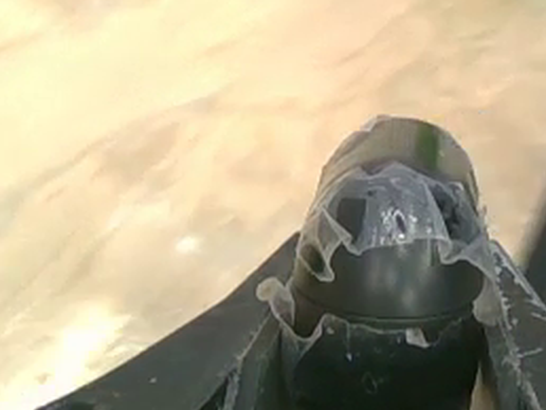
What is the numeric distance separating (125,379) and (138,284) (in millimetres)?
231

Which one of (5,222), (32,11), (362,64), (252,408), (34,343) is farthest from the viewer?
(362,64)

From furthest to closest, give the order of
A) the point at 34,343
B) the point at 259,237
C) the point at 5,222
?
the point at 259,237
the point at 5,222
the point at 34,343

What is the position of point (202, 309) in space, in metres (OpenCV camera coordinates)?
(-0.025, 0.038, 0.320)

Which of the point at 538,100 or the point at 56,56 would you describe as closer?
the point at 56,56

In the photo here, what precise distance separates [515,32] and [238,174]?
0.732 ft

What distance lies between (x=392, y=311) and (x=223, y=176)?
10.38 inches

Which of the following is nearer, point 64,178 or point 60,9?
point 64,178

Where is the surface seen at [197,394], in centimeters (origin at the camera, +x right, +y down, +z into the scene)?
(-0.7, 1.8, 8.3)

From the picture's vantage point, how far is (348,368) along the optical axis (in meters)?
0.10

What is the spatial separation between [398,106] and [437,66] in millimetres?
45

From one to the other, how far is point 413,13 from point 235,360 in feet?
1.30

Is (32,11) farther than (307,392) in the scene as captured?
Yes

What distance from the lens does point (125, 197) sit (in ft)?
1.10

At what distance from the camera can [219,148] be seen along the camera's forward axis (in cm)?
36.2

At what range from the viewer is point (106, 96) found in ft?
1.18

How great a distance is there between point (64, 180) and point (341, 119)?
0.427ft

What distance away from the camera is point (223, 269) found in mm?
332

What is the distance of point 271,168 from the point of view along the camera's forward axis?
367 mm

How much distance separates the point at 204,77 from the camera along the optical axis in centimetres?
38.2

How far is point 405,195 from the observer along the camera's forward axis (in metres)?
0.10

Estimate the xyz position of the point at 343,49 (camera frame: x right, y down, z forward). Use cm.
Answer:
(3.6, -8.0, 42.4)

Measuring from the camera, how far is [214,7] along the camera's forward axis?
41.0cm
